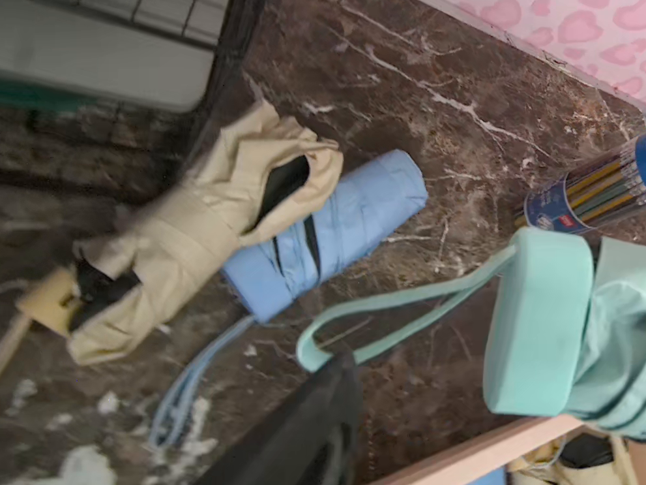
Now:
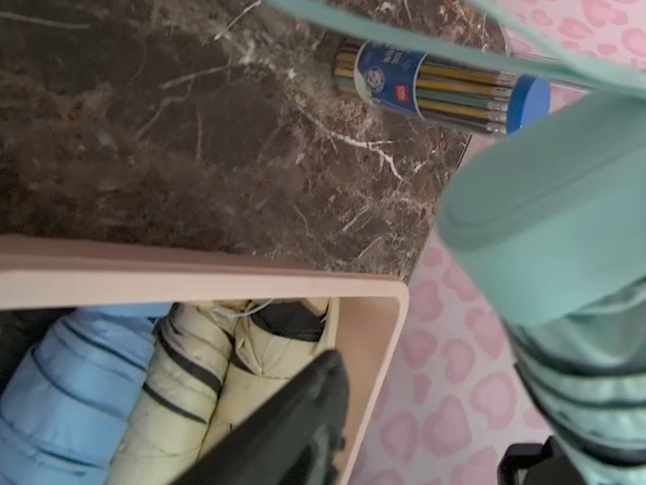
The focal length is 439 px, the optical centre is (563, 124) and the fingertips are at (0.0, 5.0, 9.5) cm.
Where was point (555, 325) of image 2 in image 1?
[576, 395]
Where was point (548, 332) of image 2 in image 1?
[579, 400]
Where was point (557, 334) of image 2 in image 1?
[584, 397]
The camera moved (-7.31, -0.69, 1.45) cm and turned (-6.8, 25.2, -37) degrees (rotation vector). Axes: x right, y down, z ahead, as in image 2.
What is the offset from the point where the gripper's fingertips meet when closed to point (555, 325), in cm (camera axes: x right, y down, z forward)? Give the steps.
Match in image 1: (576, 395)
Lens distortion: small
With the camera's turn undone = (576, 395) rotated by (6.8, -25.2, 37) degrees = (215, 254)
Shift in x = 215 − 555 = -340 px
Pixels from centre = 215 − 563 = -348 px
Depth = (focal length × move right − pixels from centre × move ahead) / shift = (439 × (-7.31) − (-348) × 1.45) / (-340) = (-3209.09 − (-504.6)) / (-340) = -2704.49 / (-340) = 8.0 cm
Right of the camera ≈ -0.1 cm
Down from the camera ≈ 3.4 cm
Offset = (right, down, depth) − fingertips = (-0.1, 3.4, 8.0) − (0.0, 5.0, 9.5) = (-0.1, -1.6, -1.5) cm
If I closed now, would that point be between the fingertips? no
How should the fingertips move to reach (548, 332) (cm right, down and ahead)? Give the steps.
Match in image 1: (579, 400)
Lens distortion: small
With the camera's turn undone = (579, 400) rotated by (6.8, -25.2, 37) degrees = (215, 260)
Shift in x = 215 − 548 = -333 px
Pixels from centre = 215 − 563 = -348 px
Depth = (focal length × move right − pixels from centre × move ahead) / shift = (439 × (-7.31) − (-348) × 1.45) / (-333) = (-3209.09 − (-504.6)) / (-333) = -2704.49 / (-333) = 8.1 cm
Right of the camera ≈ -0.3 cm
Down from the camera ≈ 3.6 cm
Offset = (right, down, depth) − fingertips = (-0.3, 3.6, 8.1) − (0.0, 5.0, 9.5) = (-0.3, -1.4, -1.4) cm
If I closed now, would that point be between the fingertips? no
